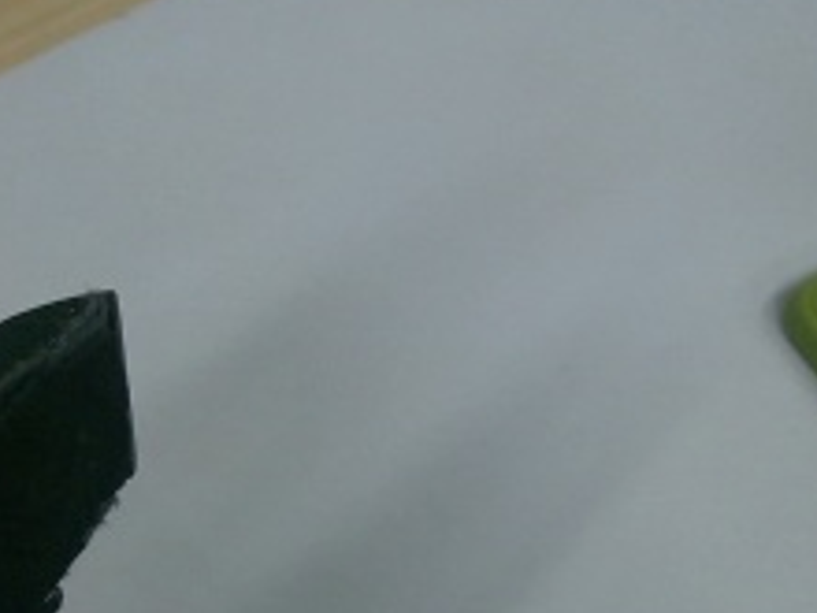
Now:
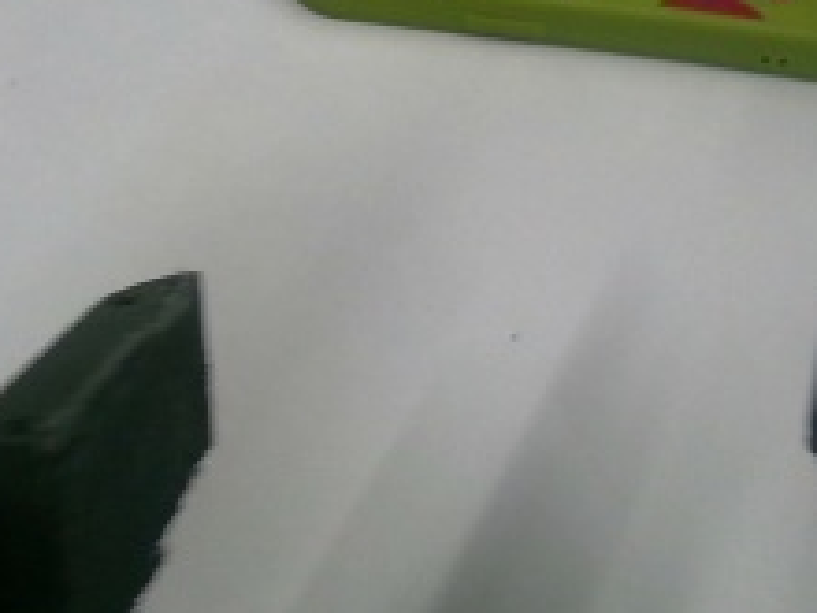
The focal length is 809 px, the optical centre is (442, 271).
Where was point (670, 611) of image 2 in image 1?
out of view
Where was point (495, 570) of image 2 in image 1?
out of view
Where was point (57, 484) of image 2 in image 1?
on the gripper
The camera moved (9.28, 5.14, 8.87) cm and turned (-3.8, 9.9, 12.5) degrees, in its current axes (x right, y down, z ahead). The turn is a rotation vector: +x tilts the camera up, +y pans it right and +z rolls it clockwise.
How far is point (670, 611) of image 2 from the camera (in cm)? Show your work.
Match in image 1: out of view, so can't triangulate
Depth by eye ≈ 13.6 cm
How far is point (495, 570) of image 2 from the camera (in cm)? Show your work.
Match in image 1: out of view, so can't triangulate
Depth by eye ≈ 13.7 cm
